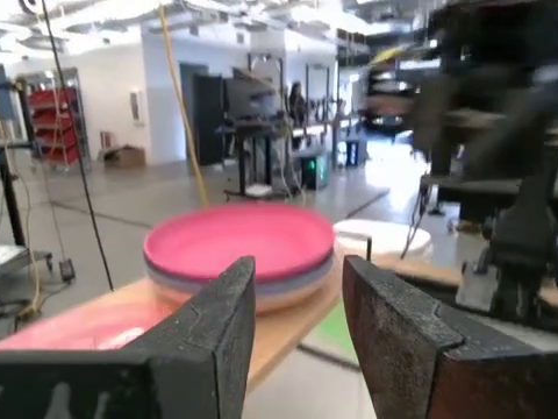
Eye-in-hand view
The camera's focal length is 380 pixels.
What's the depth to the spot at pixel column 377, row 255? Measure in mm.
I'd estimate 827 mm.
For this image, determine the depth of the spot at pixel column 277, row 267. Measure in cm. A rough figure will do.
About 39 cm.
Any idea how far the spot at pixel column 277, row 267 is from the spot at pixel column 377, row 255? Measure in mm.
Roughly 490 mm in a straight line.
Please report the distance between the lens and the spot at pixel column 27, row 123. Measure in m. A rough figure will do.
It's roughly 2.45 m from the lens.
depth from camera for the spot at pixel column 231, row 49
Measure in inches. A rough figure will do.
The spot at pixel column 231, row 49 sits about 206 in away.
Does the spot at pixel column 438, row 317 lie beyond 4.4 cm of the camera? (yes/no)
yes
